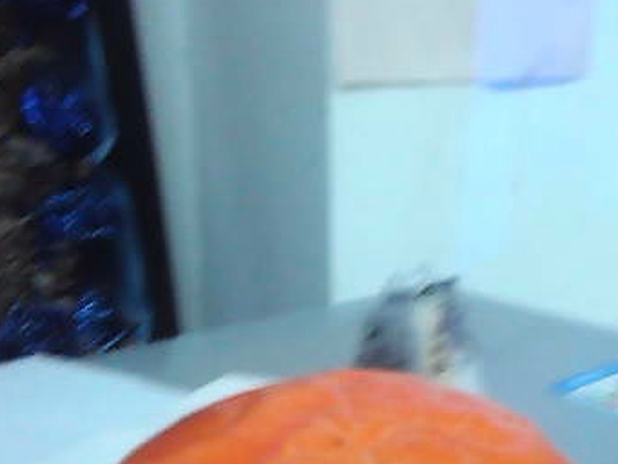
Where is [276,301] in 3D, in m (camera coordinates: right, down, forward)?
(-0.026, 0.055, 0.653)

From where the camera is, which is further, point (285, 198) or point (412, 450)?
point (285, 198)

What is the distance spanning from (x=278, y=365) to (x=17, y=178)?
0.258 metres

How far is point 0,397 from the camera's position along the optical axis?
0.317m

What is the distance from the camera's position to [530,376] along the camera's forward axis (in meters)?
0.330

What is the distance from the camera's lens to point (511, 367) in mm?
340

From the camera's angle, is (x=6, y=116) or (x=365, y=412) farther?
(x=6, y=116)

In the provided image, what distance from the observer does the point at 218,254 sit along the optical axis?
717mm

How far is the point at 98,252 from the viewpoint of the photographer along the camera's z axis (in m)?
0.540

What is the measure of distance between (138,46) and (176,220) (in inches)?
7.97

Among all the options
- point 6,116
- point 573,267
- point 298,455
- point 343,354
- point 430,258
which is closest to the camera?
point 298,455

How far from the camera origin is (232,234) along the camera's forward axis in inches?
27.27

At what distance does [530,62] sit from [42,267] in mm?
408

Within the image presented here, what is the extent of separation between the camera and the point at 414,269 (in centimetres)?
63.7

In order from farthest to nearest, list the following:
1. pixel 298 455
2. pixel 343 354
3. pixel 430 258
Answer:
pixel 430 258 → pixel 343 354 → pixel 298 455

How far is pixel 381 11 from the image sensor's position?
580 millimetres

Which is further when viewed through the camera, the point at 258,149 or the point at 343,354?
the point at 258,149

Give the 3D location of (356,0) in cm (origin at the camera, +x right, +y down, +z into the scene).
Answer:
(3.3, -15.4, 56.7)

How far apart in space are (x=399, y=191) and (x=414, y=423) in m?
0.536

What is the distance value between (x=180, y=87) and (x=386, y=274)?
0.237 metres

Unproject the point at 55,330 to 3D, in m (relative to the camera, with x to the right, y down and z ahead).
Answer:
(-0.148, 0.059, 0.512)

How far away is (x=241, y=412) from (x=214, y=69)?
0.618 metres

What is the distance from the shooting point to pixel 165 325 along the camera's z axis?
1.806 ft
